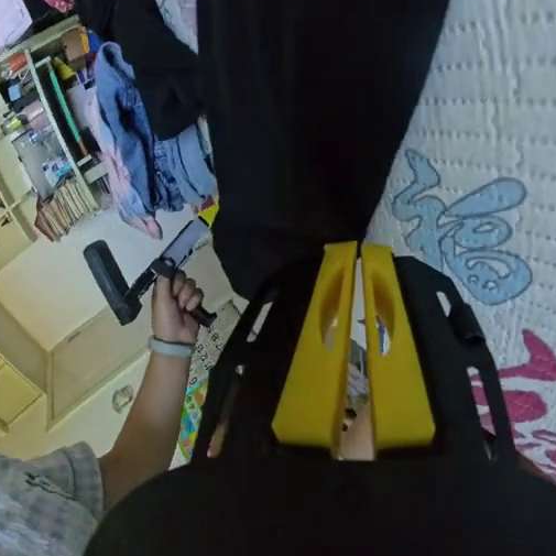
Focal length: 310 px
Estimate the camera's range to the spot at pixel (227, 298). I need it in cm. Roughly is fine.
Close to 210 centimeters.
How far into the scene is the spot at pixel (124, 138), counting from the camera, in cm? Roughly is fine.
It's about 34 centimeters away.
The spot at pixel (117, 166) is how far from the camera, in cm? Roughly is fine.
I'd estimate 36 centimeters.
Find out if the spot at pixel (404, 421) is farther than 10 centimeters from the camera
No
